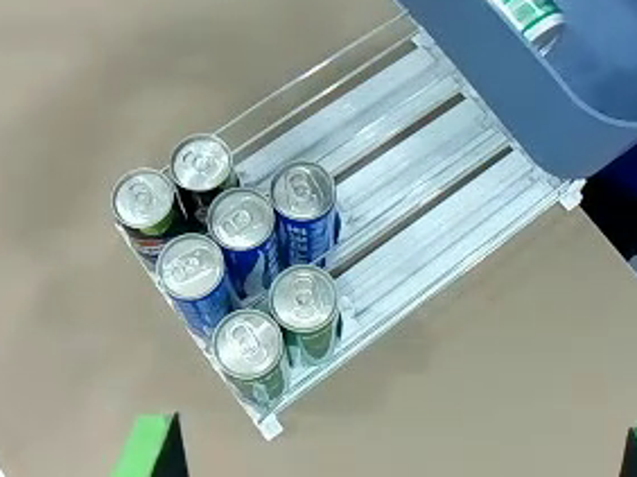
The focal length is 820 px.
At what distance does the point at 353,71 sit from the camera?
82.6 centimetres

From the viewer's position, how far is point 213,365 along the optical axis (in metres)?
0.72

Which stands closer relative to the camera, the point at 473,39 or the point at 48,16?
the point at 473,39

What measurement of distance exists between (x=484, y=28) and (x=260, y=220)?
0.25 m

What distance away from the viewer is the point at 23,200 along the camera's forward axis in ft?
2.57

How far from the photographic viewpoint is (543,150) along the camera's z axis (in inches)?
18.62

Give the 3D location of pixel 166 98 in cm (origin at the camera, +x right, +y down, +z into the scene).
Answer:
(-15.8, -14.3, 82.0)

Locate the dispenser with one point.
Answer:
(348,204)

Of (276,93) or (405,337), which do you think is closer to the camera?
(405,337)

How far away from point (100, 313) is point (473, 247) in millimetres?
355

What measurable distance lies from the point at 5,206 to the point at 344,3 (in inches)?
16.43

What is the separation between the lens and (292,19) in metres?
0.85

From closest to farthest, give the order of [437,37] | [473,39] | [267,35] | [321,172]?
1. [473,39]
2. [437,37]
3. [321,172]
4. [267,35]

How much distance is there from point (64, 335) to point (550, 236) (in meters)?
0.47

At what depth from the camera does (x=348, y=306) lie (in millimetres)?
736

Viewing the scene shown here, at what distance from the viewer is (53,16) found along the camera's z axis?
859 mm

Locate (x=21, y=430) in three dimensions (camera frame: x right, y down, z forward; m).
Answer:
(-0.275, 0.176, 0.703)

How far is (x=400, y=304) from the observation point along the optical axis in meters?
0.73
